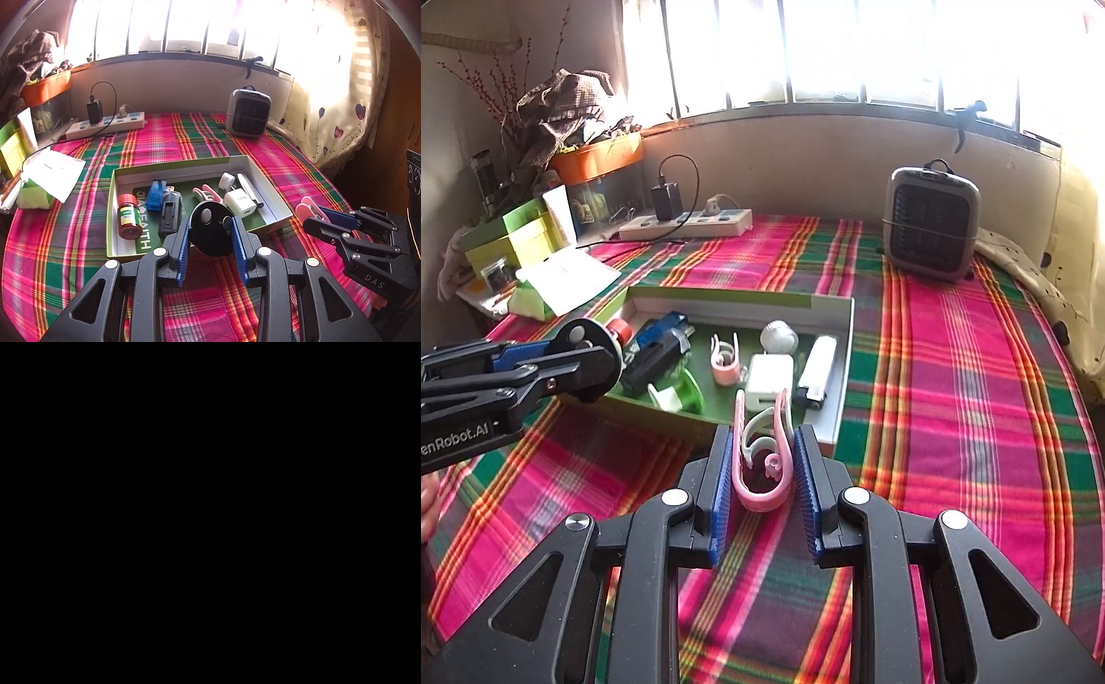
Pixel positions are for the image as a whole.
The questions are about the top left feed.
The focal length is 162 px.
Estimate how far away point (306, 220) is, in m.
0.14
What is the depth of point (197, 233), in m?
0.11
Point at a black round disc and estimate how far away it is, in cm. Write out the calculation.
Location: (210, 237)
Edges: (210, 256), (211, 199)
Apparent size = √((211 − 210)² + (256 − 199)²) = 57 px
Actual size ≈ 4.2 cm
Distance from the camera = focal length × actual size / apparent size = 162 × 4.2 / 57 = 11.9 cm
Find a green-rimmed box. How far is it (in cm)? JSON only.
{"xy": [181, 164], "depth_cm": 26.4}
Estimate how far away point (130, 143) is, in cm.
34.4
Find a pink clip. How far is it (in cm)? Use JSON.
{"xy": [207, 193], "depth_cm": 24.4}
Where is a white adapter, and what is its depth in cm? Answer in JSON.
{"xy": [239, 204], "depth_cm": 22.8}
